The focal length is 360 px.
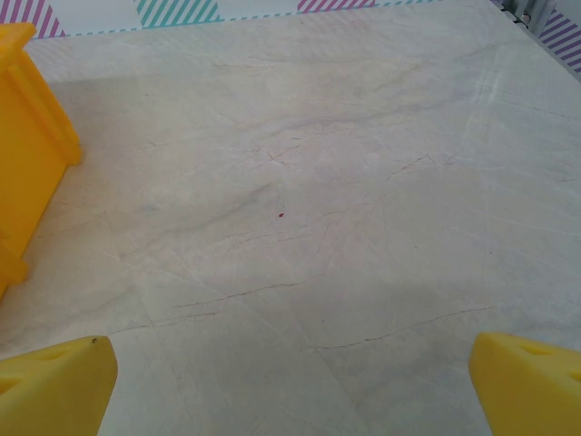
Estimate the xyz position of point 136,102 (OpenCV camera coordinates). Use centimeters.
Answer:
(-12.0, -9.4, 28.5)

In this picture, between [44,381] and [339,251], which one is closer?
[44,381]

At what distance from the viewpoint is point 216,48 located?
0.34 m

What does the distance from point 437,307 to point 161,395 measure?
12.7 cm

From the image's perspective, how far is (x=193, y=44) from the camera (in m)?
0.34

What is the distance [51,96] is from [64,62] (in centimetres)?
17.2

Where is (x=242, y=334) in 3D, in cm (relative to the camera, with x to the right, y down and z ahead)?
(-2.0, 5.2, 16.2)

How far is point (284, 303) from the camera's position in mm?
170

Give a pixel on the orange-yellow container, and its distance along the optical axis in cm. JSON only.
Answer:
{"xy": [27, 145], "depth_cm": 19.2}

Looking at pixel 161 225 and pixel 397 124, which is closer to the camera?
pixel 161 225

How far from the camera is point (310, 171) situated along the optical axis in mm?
225

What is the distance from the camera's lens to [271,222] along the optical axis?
0.659ft

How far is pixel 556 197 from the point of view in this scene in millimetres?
201

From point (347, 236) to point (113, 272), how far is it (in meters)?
0.12

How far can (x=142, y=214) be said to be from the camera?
21.0 centimetres

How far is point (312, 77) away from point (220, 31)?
0.13m

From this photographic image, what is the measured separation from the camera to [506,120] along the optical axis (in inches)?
9.70

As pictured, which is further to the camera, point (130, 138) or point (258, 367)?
point (130, 138)
